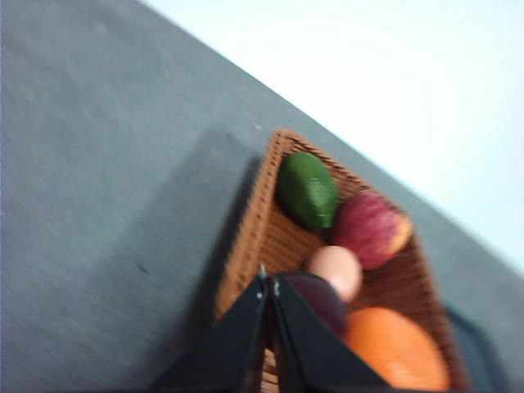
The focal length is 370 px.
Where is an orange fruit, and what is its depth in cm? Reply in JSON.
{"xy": [395, 348], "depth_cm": 23.0}
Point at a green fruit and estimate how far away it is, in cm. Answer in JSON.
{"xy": [307, 191], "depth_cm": 35.8}
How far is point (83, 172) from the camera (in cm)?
27.9
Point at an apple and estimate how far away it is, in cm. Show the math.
Position in the image: (370, 230)
Edge pixels: (340, 207), (397, 253)
Apparent size = sqrt((397 - 340)^2 + (253 - 207)^2) = 73 px
Physical size: about 7.0 cm
Distance = focal length * physical size / apparent size = 370 * 7.0 / 73 = 35.5 cm
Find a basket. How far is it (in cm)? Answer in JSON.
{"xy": [246, 246], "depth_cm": 22.2}
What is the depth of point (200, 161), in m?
0.382
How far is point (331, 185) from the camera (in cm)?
37.1
